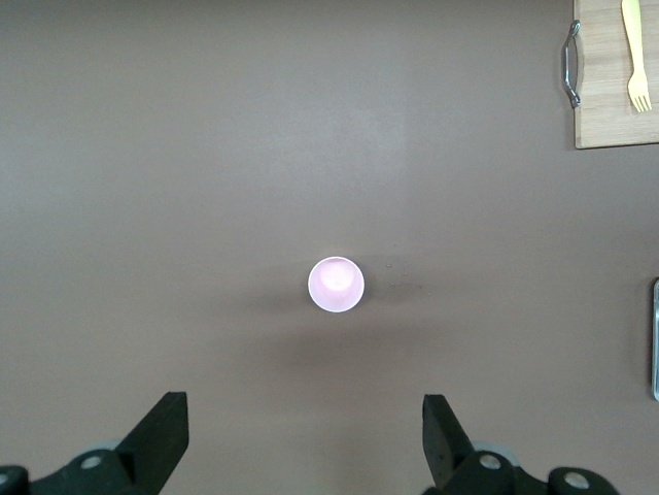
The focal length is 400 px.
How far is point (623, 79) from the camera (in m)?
0.56
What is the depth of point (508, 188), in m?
0.60
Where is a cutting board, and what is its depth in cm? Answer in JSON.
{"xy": [608, 121], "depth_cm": 57.2}
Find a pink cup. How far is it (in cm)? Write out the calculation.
Location: (335, 277)
Opposite edges: (308, 284), (363, 284)
Apparent span = 363 - 308 = 55 px
Actual span ≈ 8.0 cm
Depth = focal length * actual span / apparent span = 400 * 8.0 / 55 = 58.2 cm
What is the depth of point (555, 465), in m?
0.66
